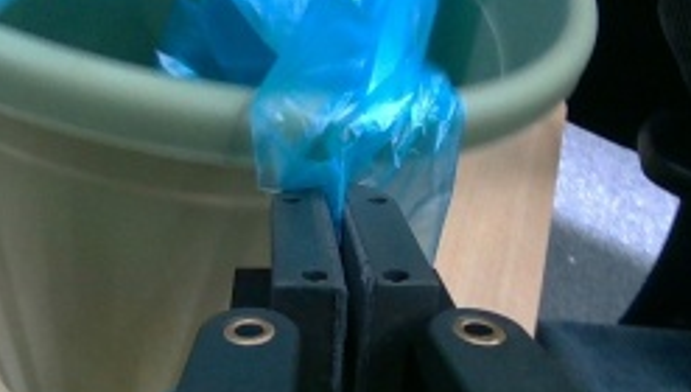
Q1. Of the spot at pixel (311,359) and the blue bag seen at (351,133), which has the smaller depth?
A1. spot at pixel (311,359)

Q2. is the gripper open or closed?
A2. closed, or very nearly

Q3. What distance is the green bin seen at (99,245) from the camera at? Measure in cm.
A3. 14.0

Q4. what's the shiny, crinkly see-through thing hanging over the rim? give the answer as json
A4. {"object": "plastic bag"}

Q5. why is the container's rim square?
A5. it isn't, the rim is round

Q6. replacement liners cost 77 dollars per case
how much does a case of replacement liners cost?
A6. 77 dollars

